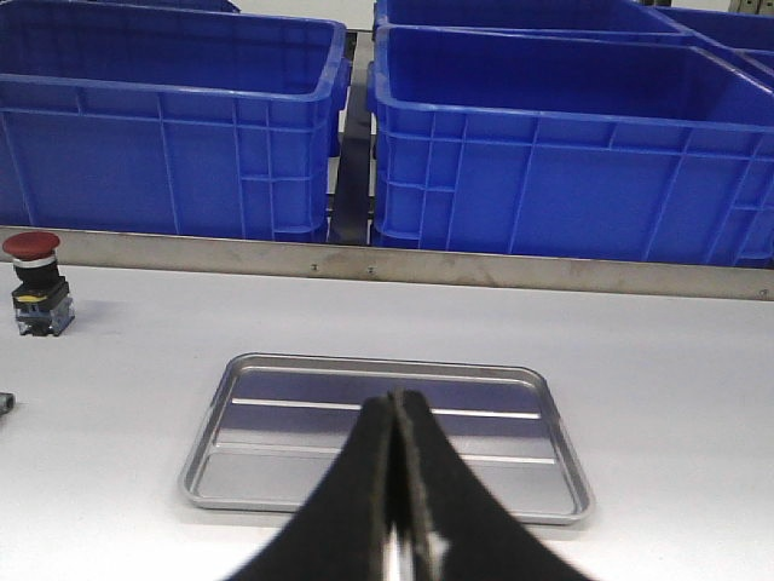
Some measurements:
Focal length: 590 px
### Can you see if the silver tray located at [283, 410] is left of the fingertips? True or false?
true

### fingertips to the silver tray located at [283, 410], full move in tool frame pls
0.073 m left, then 0.158 m down, then 0.252 m forward

